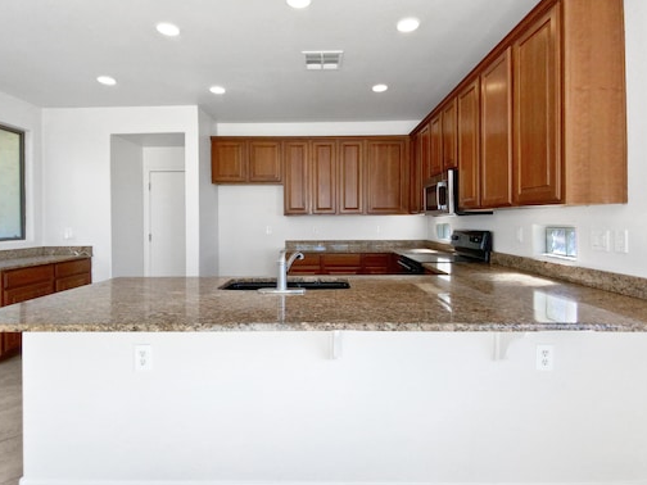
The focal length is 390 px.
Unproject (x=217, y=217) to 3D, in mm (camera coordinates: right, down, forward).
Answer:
(-1410, -330, 5092)

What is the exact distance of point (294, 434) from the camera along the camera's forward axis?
1706mm

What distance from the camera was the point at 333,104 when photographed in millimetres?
4266

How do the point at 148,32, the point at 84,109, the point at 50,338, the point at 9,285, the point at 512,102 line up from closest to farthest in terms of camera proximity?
the point at 50,338 < the point at 512,102 < the point at 148,32 < the point at 9,285 < the point at 84,109

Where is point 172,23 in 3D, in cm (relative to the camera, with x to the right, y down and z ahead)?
(-101, -146, 257)

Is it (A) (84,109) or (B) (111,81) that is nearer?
(B) (111,81)

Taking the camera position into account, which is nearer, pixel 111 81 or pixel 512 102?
pixel 512 102

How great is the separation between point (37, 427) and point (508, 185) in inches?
105

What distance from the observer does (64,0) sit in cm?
229

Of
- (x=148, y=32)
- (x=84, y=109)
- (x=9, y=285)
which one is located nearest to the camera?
(x=148, y=32)

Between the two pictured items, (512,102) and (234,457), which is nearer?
(234,457)

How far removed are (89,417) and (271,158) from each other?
142 inches

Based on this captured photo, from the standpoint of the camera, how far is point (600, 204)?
1899mm

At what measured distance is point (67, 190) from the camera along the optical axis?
4357 millimetres

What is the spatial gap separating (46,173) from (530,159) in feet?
15.9

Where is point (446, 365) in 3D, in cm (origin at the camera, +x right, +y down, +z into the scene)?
(54, 54, 171)

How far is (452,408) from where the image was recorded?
5.63 feet

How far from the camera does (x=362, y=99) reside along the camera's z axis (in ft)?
13.4

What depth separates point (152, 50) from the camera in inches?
116

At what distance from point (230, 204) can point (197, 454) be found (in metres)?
3.78

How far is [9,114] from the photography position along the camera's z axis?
12.9 feet

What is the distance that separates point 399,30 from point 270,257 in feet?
10.4

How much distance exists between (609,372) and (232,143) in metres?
4.24
